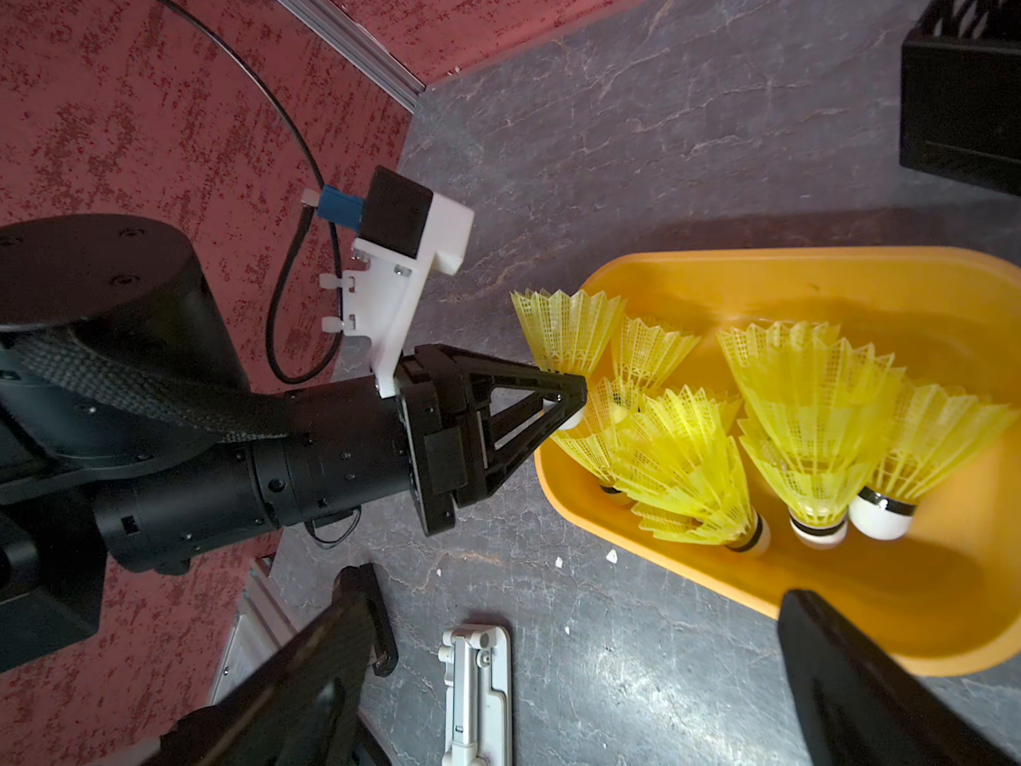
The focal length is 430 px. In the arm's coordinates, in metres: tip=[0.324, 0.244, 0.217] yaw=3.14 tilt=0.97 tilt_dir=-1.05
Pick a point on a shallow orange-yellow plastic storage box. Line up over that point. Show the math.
Shallow orange-yellow plastic storage box: at (948, 594)
Spot straight below the gripper: (761, 575)
Error right in the picture ~ 0.073 m
Error up in the picture ~ -0.006 m
Picture right, in the arm's axes = (cos(yaw), sin(yaw)) = (cos(3.14), sin(3.14)) = (-1.000, 0.002)
Picture up, in the arm's axes = (-sin(yaw), cos(yaw)) = (-0.002, -1.000)
Move = error right * picture right + error up * picture up = 0.073 * (-1.000, 0.002) + (-0.006) * (-0.002, -1.000) = (-0.073, 0.006) m
Target = tip + move = (0.324, 0.244) + (-0.073, 0.006) = (0.251, 0.250) m
Length of the move = sqrt((-0.073)**2 + 0.006**2) = 0.073 m
Lined up before the move (within 0.02 m)? 0.073 >= 0.02, so no
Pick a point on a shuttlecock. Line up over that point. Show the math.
Shuttlecock: at (944, 421)
Spot straight below the gripper: (761, 575)
Error right in the picture ~ 0.084 m
Error up in the picture ~ 0.060 m
Picture right, in the arm's axes = (cos(yaw), sin(yaw)) = (cos(3.14), sin(3.14)) = (-1.000, 0.002)
Picture up, in the arm's axes = (-sin(yaw), cos(yaw)) = (-0.002, -1.000)
Move = error right * picture right + error up * picture up = 0.084 * (-1.000, 0.002) + 0.060 * (-0.002, -1.000) = (-0.084, -0.060) m
Target = tip + move = (0.324, 0.244) + (-0.084, -0.060) = (0.240, 0.184) m
Length of the move = sqrt((-0.084)**2 + (-0.060)**2) = 0.103 m
Lined up before the move (within 0.02 m)? 0.103 >= 0.02, so no
